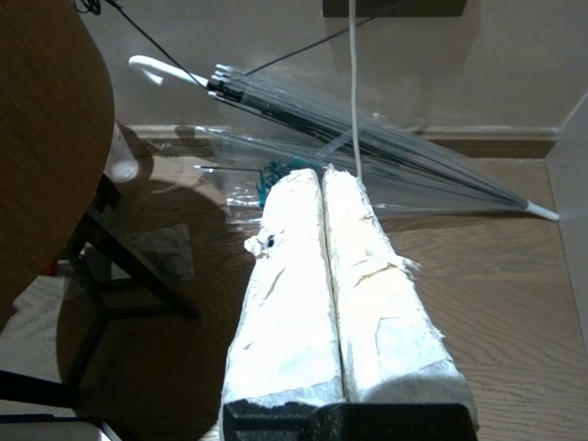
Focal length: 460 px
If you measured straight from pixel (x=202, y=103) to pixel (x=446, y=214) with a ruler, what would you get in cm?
45.5 cm.
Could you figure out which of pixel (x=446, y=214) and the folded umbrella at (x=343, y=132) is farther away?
Pixel (x=446, y=214).
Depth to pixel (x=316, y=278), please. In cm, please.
8.8 cm.
